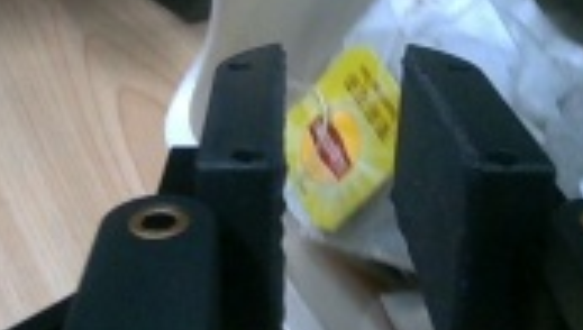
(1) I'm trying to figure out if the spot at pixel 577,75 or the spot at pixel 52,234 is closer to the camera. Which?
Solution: the spot at pixel 577,75
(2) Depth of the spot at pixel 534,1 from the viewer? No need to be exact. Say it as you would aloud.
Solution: seventeen centimetres
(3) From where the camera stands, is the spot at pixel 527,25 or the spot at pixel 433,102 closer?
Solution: the spot at pixel 433,102
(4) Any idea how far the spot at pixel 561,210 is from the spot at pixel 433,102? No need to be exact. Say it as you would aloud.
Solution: two centimetres
